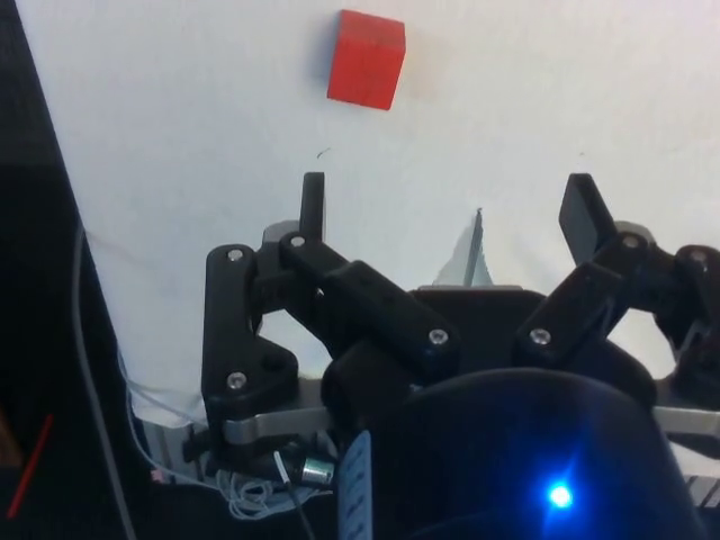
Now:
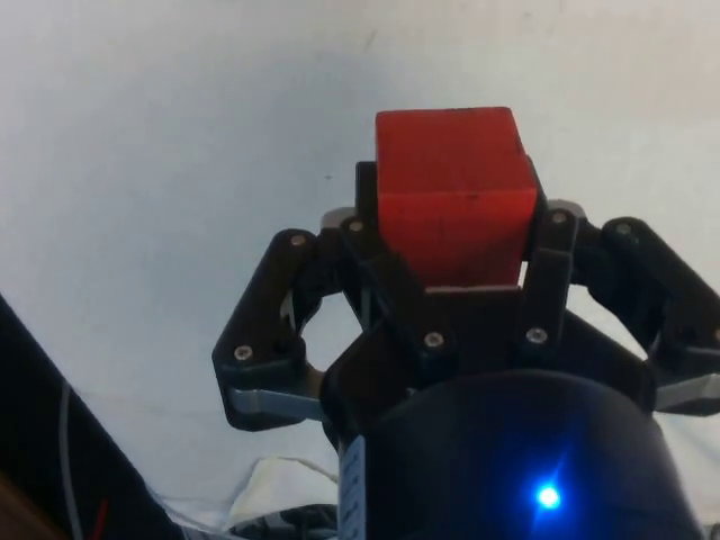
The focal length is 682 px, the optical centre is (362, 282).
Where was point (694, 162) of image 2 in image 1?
[637, 112]
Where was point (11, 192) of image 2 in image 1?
[104, 51]
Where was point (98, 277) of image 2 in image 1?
[151, 144]
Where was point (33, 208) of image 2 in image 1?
[117, 69]
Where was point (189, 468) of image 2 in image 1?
[171, 357]
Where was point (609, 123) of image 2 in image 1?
[583, 68]
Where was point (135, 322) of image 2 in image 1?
[169, 194]
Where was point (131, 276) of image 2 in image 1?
[180, 147]
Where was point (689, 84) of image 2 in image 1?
[642, 46]
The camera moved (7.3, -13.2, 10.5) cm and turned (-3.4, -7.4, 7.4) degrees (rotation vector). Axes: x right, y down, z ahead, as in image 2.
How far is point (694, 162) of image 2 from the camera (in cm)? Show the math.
Match in image 1: (637, 112)
Lens distortion: small
With the camera's turn undone = (637, 112) rotated by (3.4, 7.4, -7.4) degrees = (722, 13)
Shift in y = 13 - 162 = -149 px
Pixels from centre = 13 - 282 = -269 px
Depth = (focal length * move down - pixels from centre * move ahead) / shift = (682 * (-13.2) - (-269) * 10.5) / (-149) = (-9002.4 - (-2824.5)) / (-149) = -6177.9 / (-149) = 41.5 cm
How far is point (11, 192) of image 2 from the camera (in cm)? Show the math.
Match in image 1: (104, 51)
Lens distortion: small
With the camera's turn undone = (104, 51) rotated by (3.4, 7.4, -7.4) degrees = (167, 45)
Shift in x = 167 - 11 = 156 px
Pixels from centre = 167 - 362 = -195 px
Depth = (focal length * move right - pixels from centre * move ahead) / shift = (682 * 7.3 - (-195) * 10.5) / 156 = (4978.6 - (-2047.5)) / 156 = 7026.1 / 156 = 45.0 cm
